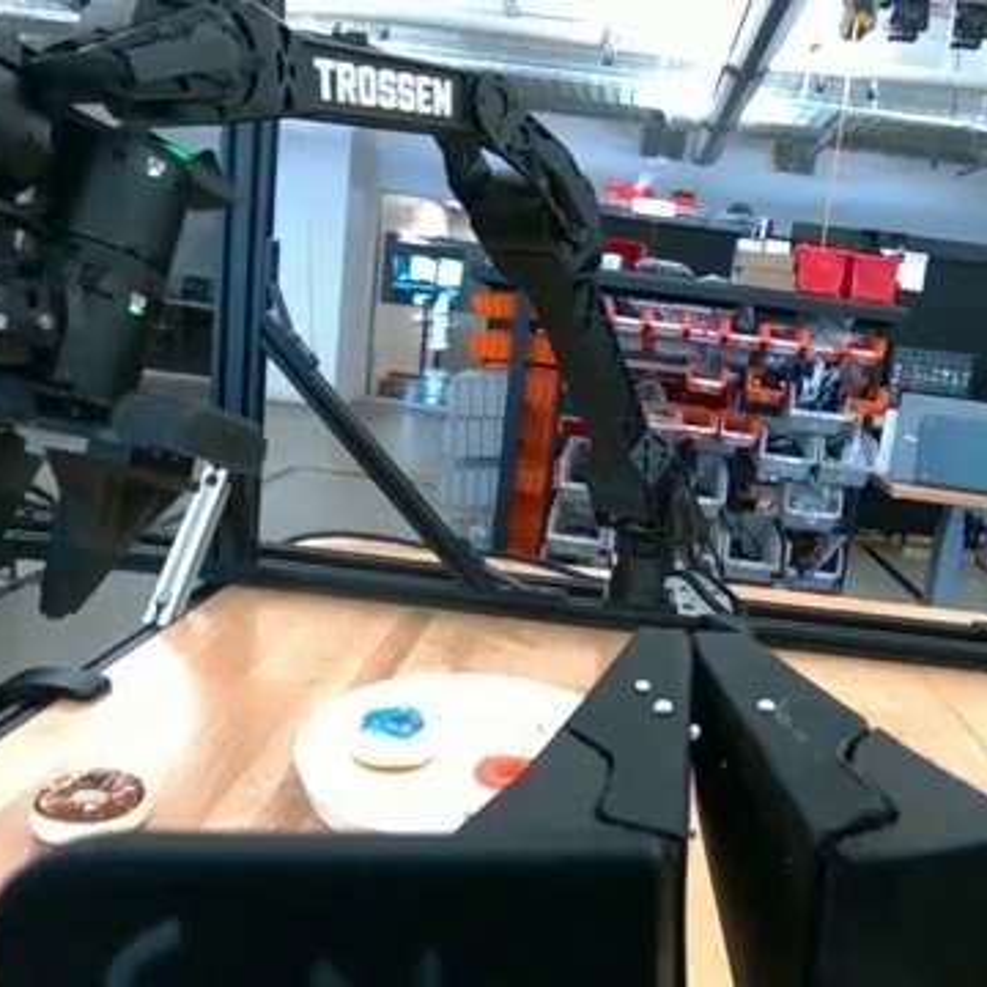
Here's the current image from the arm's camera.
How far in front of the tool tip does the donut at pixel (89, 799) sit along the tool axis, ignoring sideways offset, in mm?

242 millimetres.

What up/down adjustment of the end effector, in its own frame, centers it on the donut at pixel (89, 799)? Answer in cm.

Down: 22.3 centimetres.

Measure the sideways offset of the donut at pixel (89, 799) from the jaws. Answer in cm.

Left: 25.3 centimetres.

